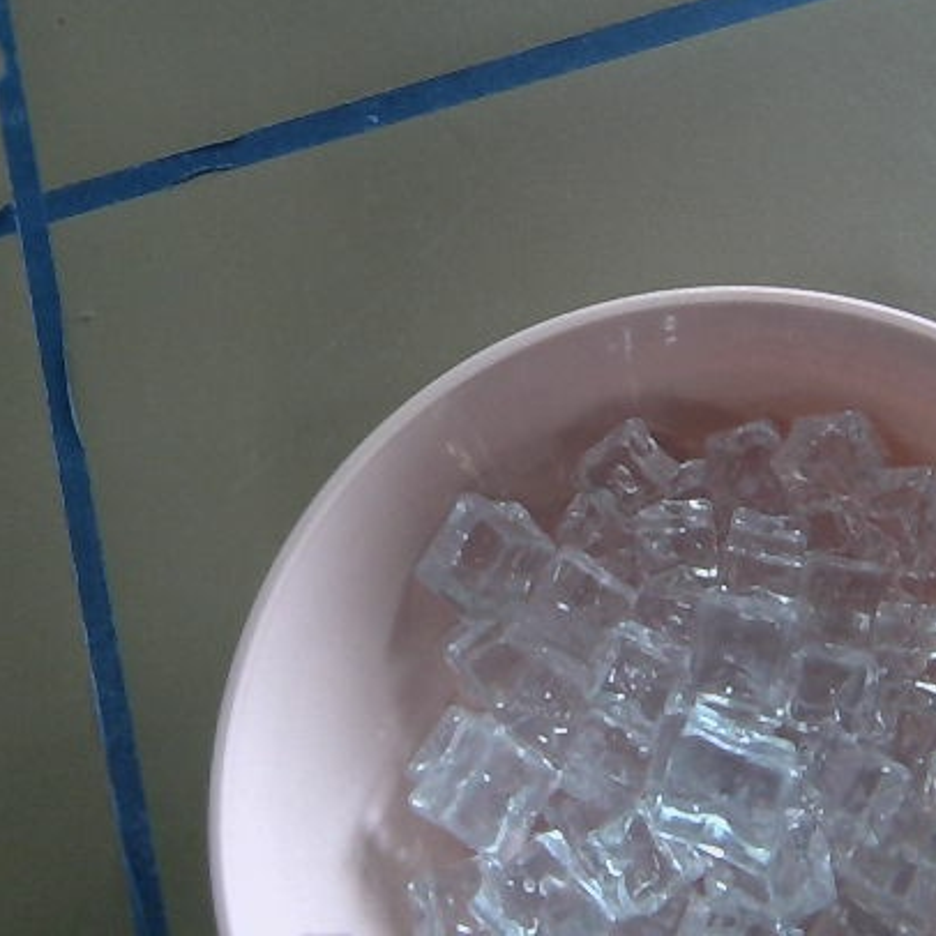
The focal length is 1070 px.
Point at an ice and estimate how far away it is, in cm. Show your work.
Pixel: (485, 556)
Edges: (456, 605), (519, 506)
Apparent size = √((519 − 456)² + (605 − 506)²) = 117 px
True size ≈ 2.9 cm
Distance = focal length × true size ÷ apparent size = 1070 × 2.9 ÷ 117 = 26.5 cm
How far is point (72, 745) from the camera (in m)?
0.319
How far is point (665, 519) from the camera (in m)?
0.262
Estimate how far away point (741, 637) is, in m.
0.249
